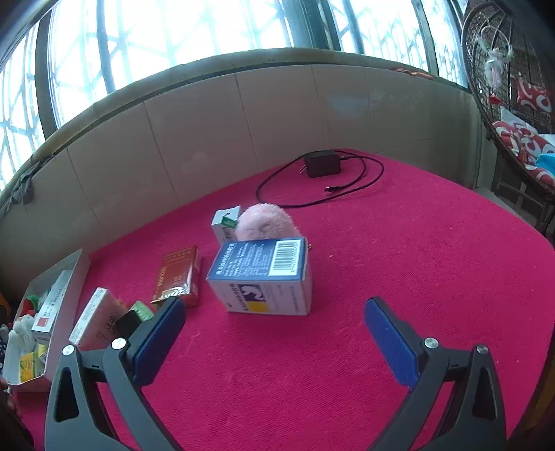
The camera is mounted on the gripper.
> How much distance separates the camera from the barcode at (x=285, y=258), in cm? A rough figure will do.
17
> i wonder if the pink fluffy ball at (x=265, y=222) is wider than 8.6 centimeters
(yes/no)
No
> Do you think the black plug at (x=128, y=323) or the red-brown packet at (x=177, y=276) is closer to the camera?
black plug
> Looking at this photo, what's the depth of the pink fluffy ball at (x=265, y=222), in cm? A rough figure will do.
20
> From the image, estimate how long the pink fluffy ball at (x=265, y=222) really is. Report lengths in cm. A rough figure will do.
5
